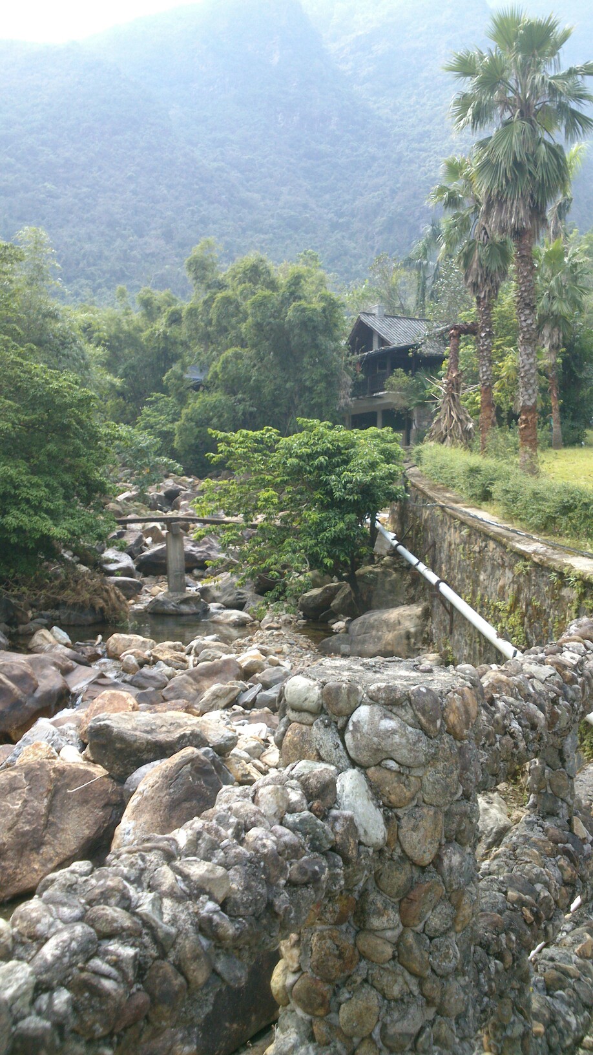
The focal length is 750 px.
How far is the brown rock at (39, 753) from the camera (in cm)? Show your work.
Edges: (16, 760), (57, 753)
True size ≈ 31.7 cm
Size in the image = √((57 − 16)² + (760 − 753)²) = 42 px
Distance from the camera = focal length × true size / size in the image = 750 × 31.7 / 42 = 566.1 cm
